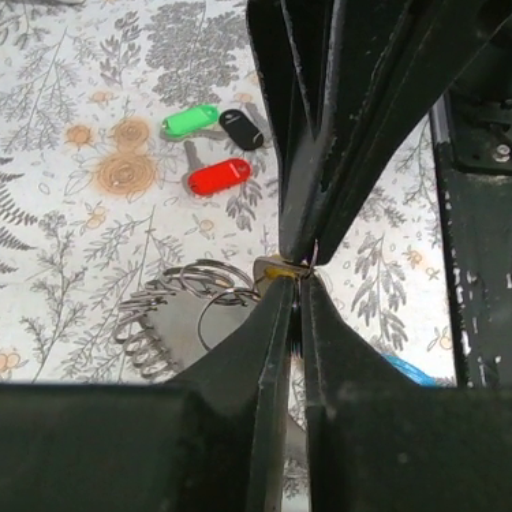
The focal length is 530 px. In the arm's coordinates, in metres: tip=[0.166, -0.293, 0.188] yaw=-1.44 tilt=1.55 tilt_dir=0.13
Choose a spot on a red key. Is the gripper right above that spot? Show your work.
Red key: pixel (227, 174)
Where the gripper would land: (294, 287)
Gap right in the picture ≈ -0.041 m
Gap up in the picture ≈ 0.192 m
Picture right, in the arm's axes = (cos(yaw), sin(yaw)) = (cos(-1.44), sin(-1.44)) = (0.130, -0.991)
Picture up, in the arm's axes = (-sin(yaw), cos(yaw)) = (0.991, 0.130)
Move = gap right × picture right + gap up × picture up = -0.041 × (0.130, -0.991) + 0.192 × (0.991, 0.130) = (0.185, 0.066) m
Target = tip + move = (0.166, -0.293) + (0.185, 0.066) = (0.351, -0.227) m
Distance to move = √(0.185² + 0.066²) = 0.196 m
Lined up (within 0.02 m)? 0.196 ≥ 0.02, so no
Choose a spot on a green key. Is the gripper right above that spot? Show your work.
Green key: pixel (202, 115)
Where the gripper would land: (294, 287)
Gap right in the picture ≈ -0.067 m
Gap up in the picture ≈ 0.253 m
Picture right, in the arm's axes = (cos(yaw), sin(yaw)) = (cos(-1.44), sin(-1.44)) = (0.130, -0.991)
Picture up, in the arm's axes = (-sin(yaw), cos(yaw)) = (0.991, 0.130)
Move = gap right × picture right + gap up × picture up = -0.067 × (0.130, -0.991) + 0.253 × (0.991, 0.130) = (0.242, 0.099) m
Target = tip + move = (0.166, -0.293) + (0.242, 0.099) = (0.408, -0.194) m
Distance to move = √(0.242² + 0.099²) = 0.261 m
Lined up (within 0.02 m)? 0.261 ≥ 0.02, so no
